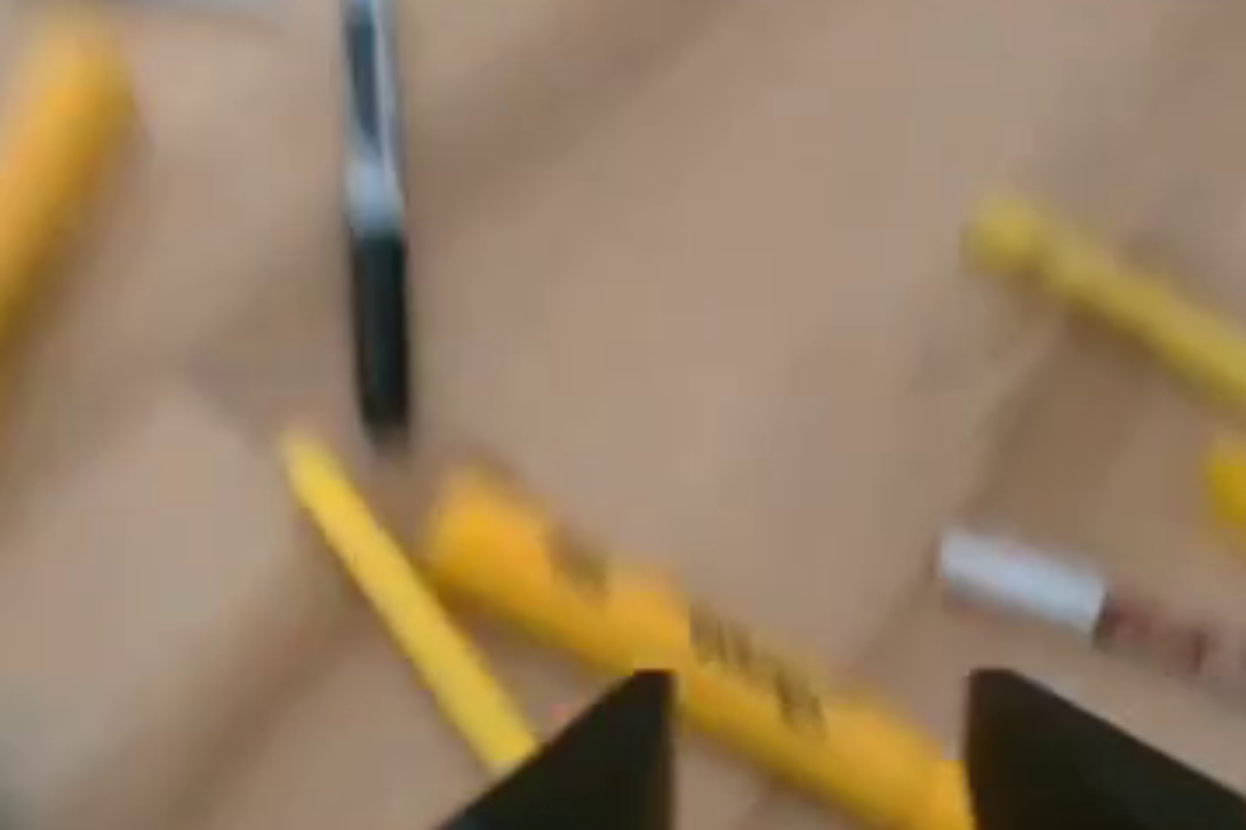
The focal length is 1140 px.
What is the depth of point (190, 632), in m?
0.19
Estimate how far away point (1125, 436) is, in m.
0.23
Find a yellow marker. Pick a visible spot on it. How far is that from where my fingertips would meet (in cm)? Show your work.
Where the fingertips would meet: pixel (832, 731), depth ≈ 11.0 cm
Yellow marker: pixel (838, 747), depth ≈ 18.9 cm
Ahead = object depth − fingertip depth = 18.9 − 11.0 = 7.9 cm
Right of the fingertips ≈ 0.8 cm
Down from the fingertips ≈ 1.6 cm
Straight-line distance = √(ahead² + right² + down²) = √(7.9² + 0.8² + 1.6²) = 8.1 cm
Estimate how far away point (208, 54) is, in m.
0.23
